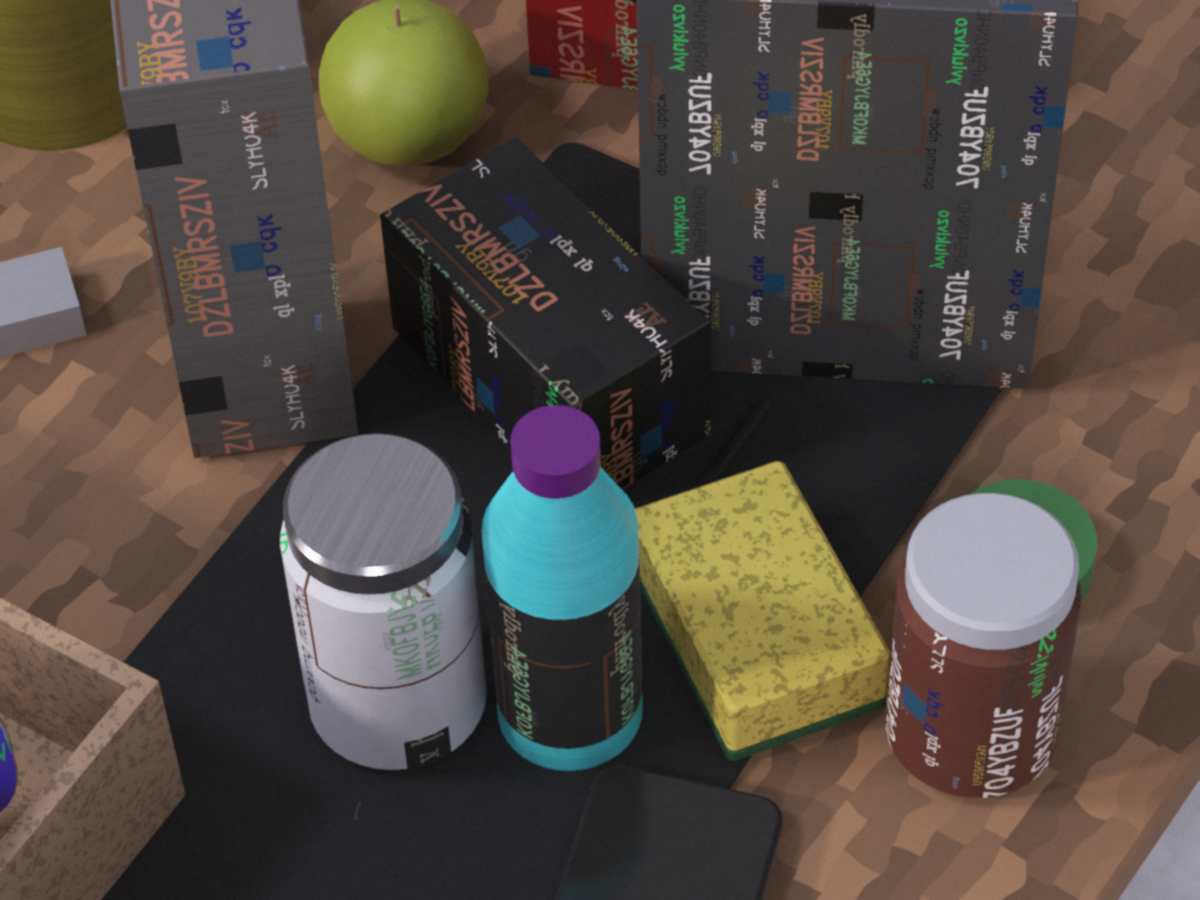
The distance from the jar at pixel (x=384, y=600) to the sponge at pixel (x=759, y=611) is 6.2 inches.
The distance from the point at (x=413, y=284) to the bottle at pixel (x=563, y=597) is 8.6 inches.
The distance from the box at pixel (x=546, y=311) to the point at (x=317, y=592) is 7.1 inches.
